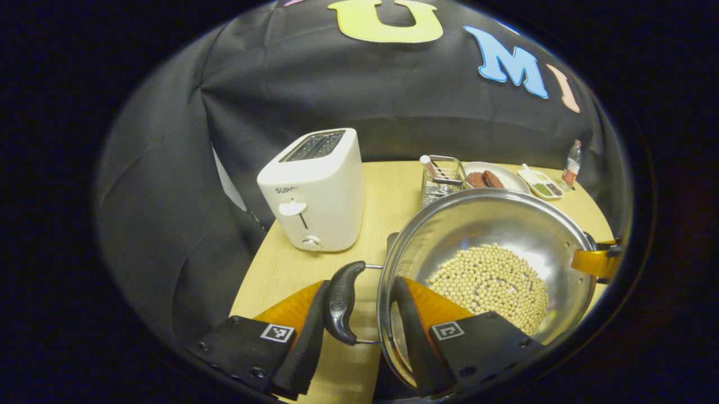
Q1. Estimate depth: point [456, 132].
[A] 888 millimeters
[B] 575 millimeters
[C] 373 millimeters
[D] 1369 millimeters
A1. C

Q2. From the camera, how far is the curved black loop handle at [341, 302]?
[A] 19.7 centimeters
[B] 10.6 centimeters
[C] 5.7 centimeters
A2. B

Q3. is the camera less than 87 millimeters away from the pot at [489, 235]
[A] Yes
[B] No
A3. B

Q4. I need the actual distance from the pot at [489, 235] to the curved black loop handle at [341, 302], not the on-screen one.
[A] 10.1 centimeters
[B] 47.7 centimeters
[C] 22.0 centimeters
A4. C

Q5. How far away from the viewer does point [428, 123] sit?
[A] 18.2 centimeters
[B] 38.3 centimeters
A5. B

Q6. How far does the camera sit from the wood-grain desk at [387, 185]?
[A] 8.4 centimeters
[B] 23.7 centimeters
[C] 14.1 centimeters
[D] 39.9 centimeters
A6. D

